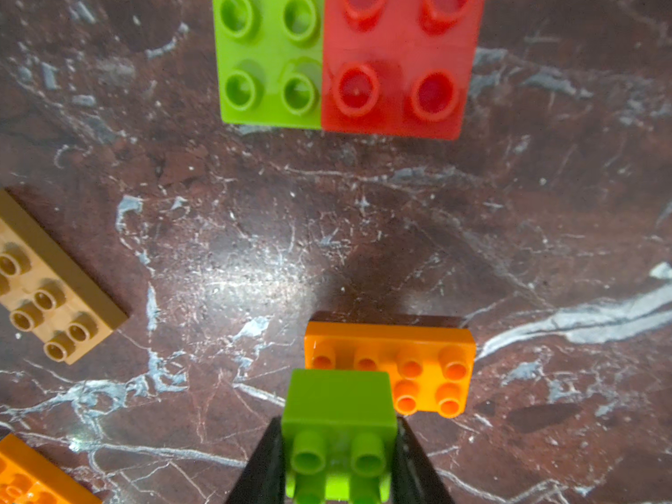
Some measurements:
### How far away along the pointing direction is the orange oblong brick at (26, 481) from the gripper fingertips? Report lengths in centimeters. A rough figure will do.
3 cm

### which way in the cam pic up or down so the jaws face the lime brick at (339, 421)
up

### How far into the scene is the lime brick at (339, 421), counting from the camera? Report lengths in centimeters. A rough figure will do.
8 cm

